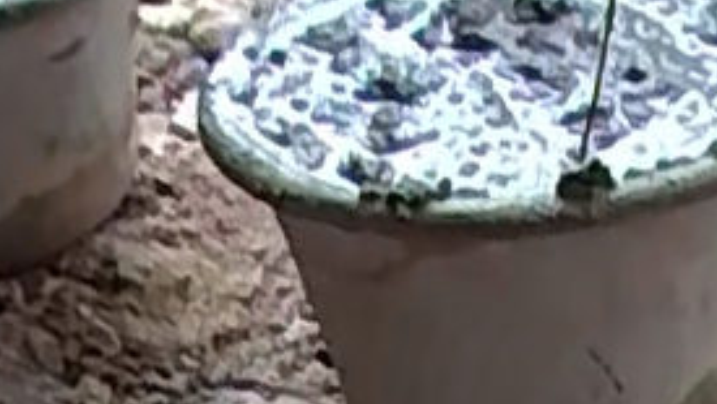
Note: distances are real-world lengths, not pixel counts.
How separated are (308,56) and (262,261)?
23.6cm

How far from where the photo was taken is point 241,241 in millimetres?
983

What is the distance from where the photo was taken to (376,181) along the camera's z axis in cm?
66.9

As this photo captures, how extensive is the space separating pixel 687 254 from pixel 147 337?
0.363m

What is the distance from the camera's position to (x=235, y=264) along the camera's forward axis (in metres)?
0.973

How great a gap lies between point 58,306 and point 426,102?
0.298 meters

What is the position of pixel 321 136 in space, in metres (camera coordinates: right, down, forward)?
(-0.016, -0.028, 0.700)

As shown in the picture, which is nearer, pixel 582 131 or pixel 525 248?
pixel 525 248

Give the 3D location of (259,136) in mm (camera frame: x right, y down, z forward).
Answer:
(-43, -29, 707)

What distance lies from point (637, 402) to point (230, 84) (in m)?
0.242

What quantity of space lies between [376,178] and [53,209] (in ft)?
1.041

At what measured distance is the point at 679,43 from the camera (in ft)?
2.568

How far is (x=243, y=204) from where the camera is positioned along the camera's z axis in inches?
38.91

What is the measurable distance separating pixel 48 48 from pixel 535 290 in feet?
1.137

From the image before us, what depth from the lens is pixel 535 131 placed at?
0.703 metres

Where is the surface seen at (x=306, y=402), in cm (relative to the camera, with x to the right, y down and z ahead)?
(-2.8, 10.8, 86.6)

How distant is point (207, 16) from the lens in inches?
45.93

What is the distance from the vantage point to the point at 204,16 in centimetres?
117.2

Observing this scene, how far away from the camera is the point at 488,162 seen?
67.0 centimetres
